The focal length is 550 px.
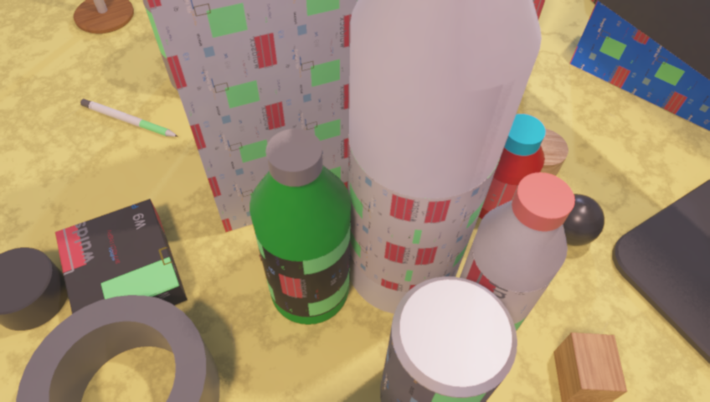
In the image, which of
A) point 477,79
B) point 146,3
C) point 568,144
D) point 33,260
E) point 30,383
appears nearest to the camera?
point 477,79

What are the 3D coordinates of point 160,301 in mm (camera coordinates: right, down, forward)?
(-132, 68, 372)

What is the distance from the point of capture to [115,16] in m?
0.606

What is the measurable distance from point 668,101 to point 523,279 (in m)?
0.340

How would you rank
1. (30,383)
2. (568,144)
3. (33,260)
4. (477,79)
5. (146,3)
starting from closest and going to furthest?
(477,79) < (30,383) < (33,260) < (146,3) < (568,144)

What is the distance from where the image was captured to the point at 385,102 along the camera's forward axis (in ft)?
0.814

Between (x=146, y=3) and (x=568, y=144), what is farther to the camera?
(x=568, y=144)

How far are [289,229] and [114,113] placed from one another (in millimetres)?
303

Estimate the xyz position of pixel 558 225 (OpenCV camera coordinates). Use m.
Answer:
(0.109, 0.013, 0.294)

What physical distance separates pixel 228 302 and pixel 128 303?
0.077 m

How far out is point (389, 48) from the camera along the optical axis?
0.757 ft

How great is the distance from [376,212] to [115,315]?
7.49 inches

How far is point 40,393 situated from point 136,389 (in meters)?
0.064

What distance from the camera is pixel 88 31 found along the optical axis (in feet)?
1.960

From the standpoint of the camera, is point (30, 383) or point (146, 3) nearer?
point (30, 383)

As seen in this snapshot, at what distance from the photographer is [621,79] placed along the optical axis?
558 mm

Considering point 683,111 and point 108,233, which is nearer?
point 108,233

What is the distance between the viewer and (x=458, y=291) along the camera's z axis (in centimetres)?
29.9

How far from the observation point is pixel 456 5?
0.214 meters

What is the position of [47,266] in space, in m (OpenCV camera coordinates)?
(-0.225, 0.048, 0.402)

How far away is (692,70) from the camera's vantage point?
0.507 metres

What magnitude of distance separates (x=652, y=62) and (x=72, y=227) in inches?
21.15

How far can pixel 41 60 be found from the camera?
1.886 feet
